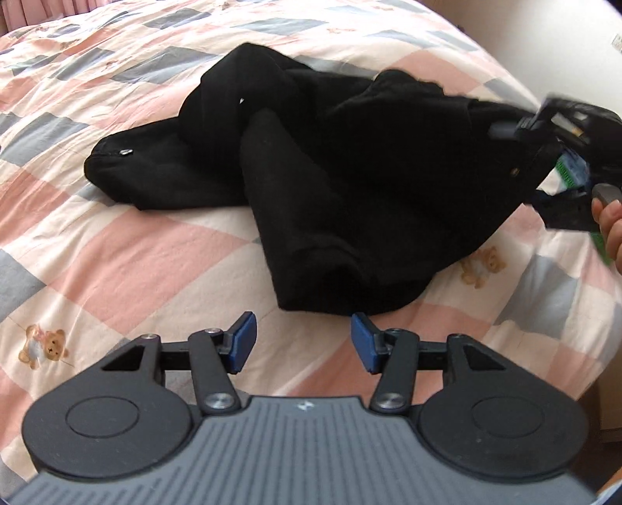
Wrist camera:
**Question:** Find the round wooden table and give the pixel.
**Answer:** no round wooden table in view

**Question:** what's the real distance the point at (422, 107) to the point at (57, 262)
**Answer:** approximately 39.7 centimeters

**Question:** How much distance lies between the point at (67, 237) and the point at (375, 44), point to point?
**Answer:** approximately 60.0 centimeters

**Question:** Find a checked bedspread and give the pixel.
**Answer:** (128, 249)

